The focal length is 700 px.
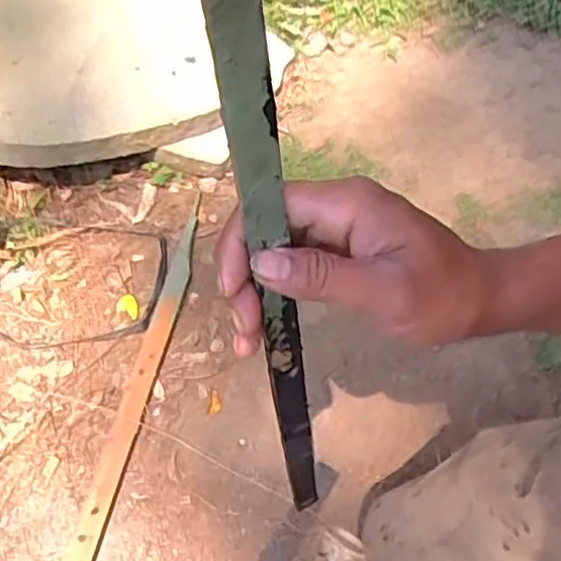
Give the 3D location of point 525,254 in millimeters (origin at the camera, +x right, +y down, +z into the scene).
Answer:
(125, -13, 358)

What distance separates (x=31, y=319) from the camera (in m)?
0.89

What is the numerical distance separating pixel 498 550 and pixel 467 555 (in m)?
0.03

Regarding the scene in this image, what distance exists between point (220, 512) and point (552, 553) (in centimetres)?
36.8

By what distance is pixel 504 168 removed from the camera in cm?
109.3

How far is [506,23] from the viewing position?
132.2cm

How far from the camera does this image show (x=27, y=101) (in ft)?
3.07

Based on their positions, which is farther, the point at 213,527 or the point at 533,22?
the point at 533,22

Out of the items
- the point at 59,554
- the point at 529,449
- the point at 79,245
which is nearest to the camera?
the point at 529,449

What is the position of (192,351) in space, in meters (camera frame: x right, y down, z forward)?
(-0.109, 0.089, 0.871)

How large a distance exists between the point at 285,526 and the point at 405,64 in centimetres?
86.0

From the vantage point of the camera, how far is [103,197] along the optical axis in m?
1.01

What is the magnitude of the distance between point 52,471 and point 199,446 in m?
0.17

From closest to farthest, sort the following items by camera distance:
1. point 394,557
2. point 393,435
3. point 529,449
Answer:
point 529,449
point 394,557
point 393,435

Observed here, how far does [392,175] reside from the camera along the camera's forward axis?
1.10 meters

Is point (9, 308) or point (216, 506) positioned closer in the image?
point (216, 506)

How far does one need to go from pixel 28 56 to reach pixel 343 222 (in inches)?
31.82

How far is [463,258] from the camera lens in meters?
0.33

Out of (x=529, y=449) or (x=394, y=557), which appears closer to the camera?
(x=529, y=449)

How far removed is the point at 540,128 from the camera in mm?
1158

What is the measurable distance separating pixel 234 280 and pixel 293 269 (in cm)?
2.7

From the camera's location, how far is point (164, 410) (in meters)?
0.82

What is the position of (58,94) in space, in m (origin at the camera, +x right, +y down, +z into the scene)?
(-0.294, -0.245, 0.954)
